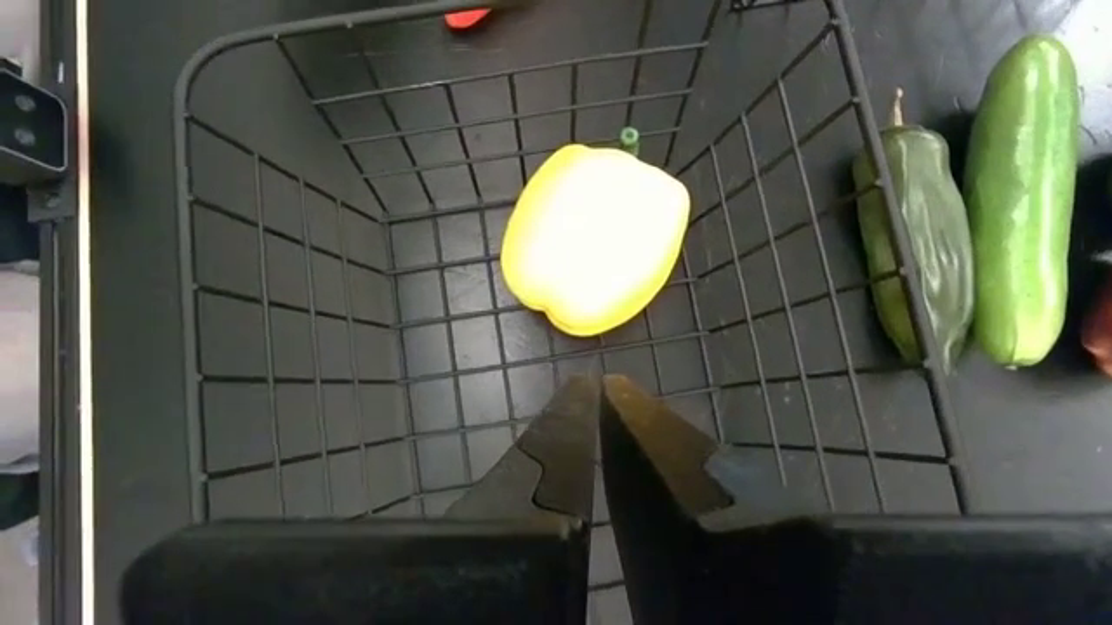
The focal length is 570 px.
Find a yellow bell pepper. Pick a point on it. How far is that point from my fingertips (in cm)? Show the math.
Where the fingertips would meet: pixel (608, 404), depth ≈ 10.9 cm
Yellow bell pepper: pixel (593, 242), depth ≈ 22.5 cm
Forward = object depth - fingertip depth = 22.5 - 10.9 = 11.6 cm
Right of the fingertips ≈ 0.5 cm
Down from the fingertips ≈ -4.5 cm
Distance = √(forward² + right² + down²) = √(11.6² + 0.5² + (-4.5)²) = 12.5 cm
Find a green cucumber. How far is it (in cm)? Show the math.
Position in the image: (1020, 165)
Opposite edges: (1005, 365), (1031, 36)
Size in pixels = √((1031 - 1005)² + (365 - 36)²) = 330 px
Physical size ≈ 16.1 cm
Distance from the camera = focal length · physical size / size in pixels = 570 · 16.1 / 330 = 27.8 cm
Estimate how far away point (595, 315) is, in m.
0.23
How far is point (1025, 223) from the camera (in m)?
0.26
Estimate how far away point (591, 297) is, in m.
0.23
